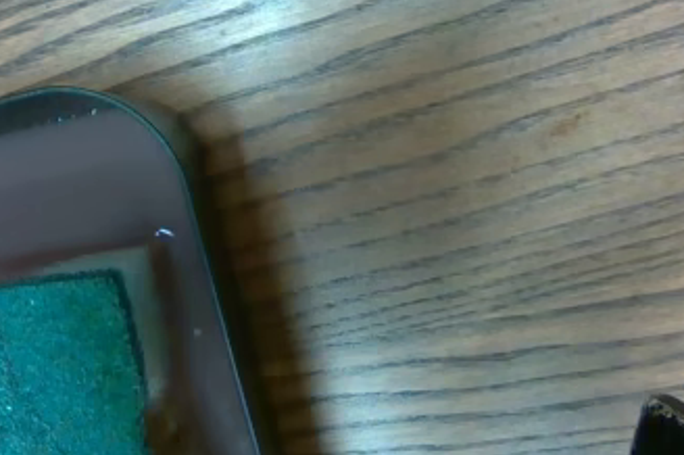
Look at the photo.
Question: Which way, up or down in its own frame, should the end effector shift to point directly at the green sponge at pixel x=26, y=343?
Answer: For pointing at the green sponge at pixel x=26, y=343, the required vertical shift in the tool frame is down.

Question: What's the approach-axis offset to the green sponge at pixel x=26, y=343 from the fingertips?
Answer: The forward distance from the fingertips along the gripper's axis to the green sponge at pixel x=26, y=343 is 0.056 m.

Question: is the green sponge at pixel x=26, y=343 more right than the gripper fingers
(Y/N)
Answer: N

